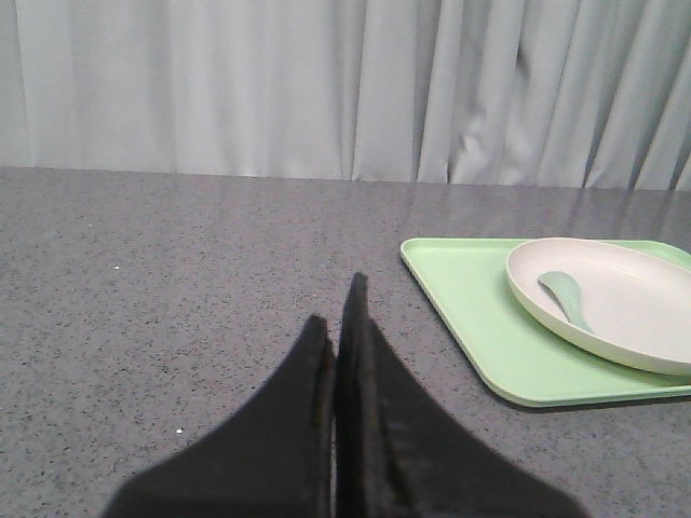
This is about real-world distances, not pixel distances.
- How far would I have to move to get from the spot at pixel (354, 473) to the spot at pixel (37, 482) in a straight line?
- 29.1 cm.
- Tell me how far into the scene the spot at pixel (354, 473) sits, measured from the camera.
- 7.8 cm.
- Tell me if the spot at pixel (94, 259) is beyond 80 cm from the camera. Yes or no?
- No.
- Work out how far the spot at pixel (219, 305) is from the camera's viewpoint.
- 47.0 cm.
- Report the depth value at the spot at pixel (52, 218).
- 59.3 cm.
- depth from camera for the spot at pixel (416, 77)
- 79.5 cm.
